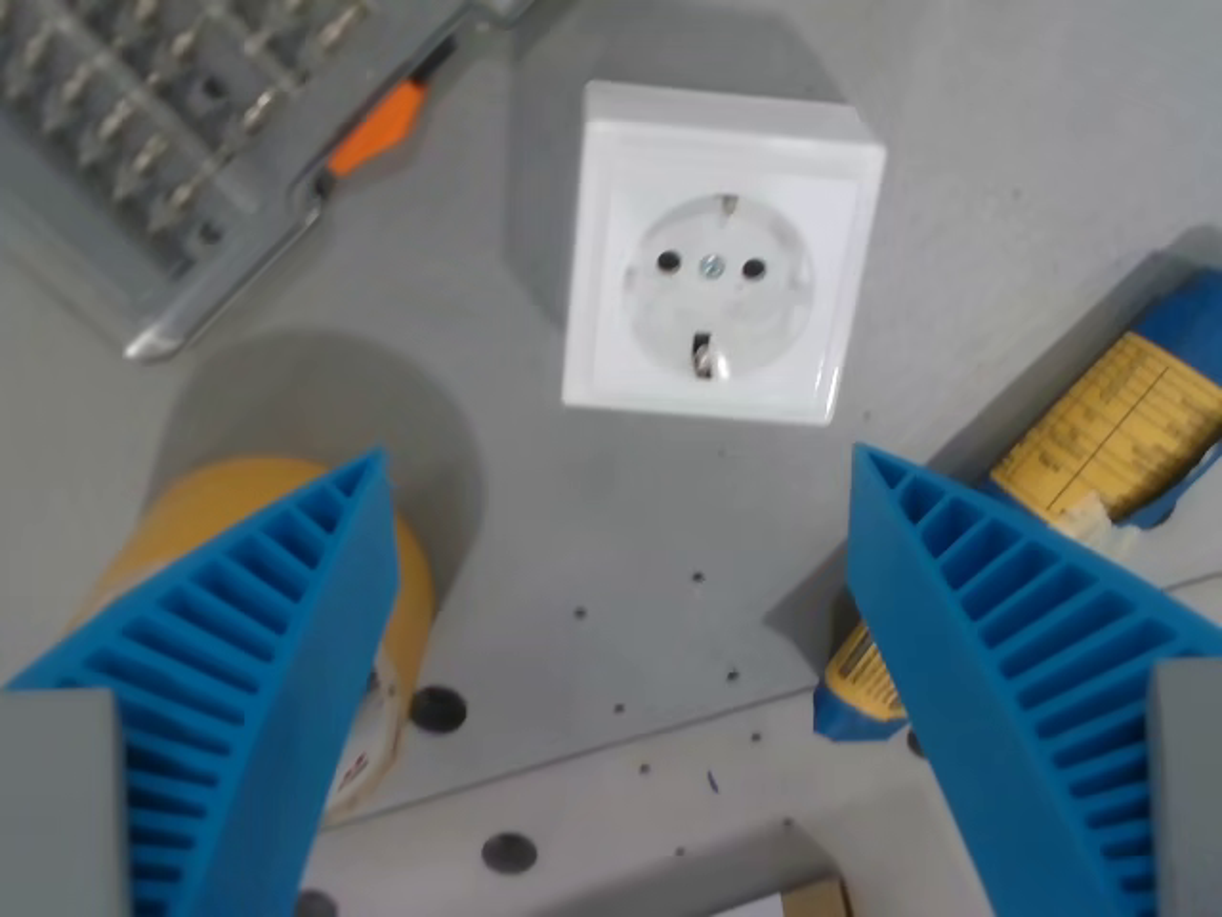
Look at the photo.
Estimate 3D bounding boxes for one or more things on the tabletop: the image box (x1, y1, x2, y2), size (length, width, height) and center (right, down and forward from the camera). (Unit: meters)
- white power socket: [563, 82, 886, 424]; [0.062, 0.060, 0.051]; [0.022, -0.049, 0.263] m

